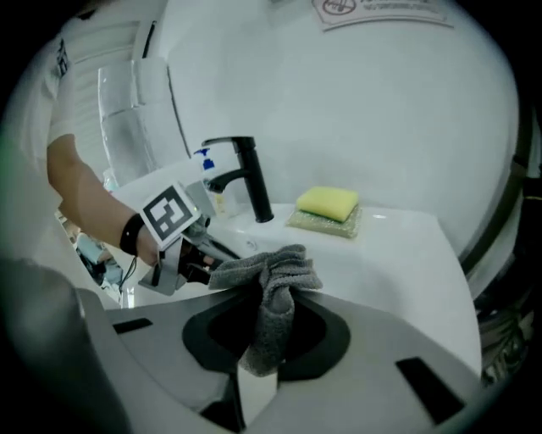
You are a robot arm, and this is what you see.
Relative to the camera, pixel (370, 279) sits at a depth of 5.5in.
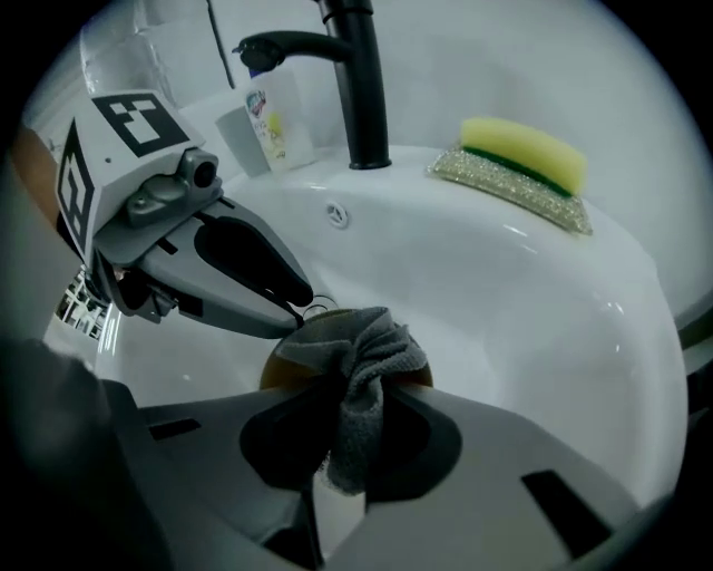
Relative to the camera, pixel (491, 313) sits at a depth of 4.6in.
